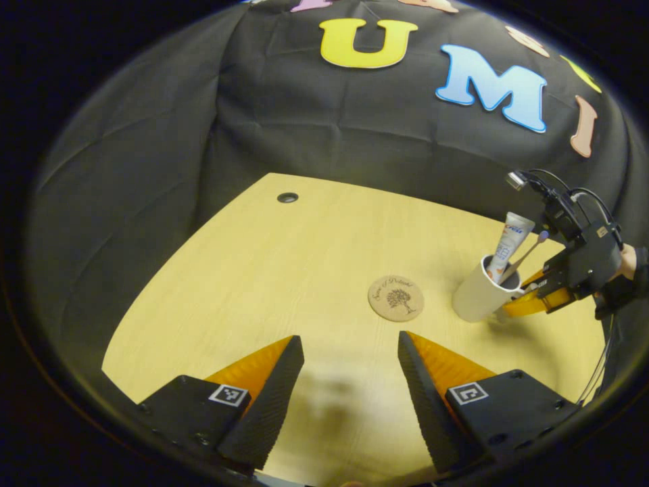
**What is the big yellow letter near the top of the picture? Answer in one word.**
U

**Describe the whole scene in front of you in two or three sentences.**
A light wooden table stands in front of dark fabric decorated with colourful letters. On the table are a round coaster with a tree design and a white cup holding a tube and a toothbrush. Another gripper, held by a person, reaches in from the right next to the cup.

**Can you tell me which is farther away, the spot at <370, 189> or the cup at <479, 297>?**
the spot at <370, 189>

**I want to know how far the coaster at <395, 298> is from the camera. Use meters. A rough figure will do.**
0.36 metres

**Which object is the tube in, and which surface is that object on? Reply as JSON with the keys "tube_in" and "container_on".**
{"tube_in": "white cup", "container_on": "table"}

**Quick one: depth of the spot at <383, 90>? Use meters. A rough figure will do.**
0.48 metres

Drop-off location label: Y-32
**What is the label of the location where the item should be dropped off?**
Location Y-32

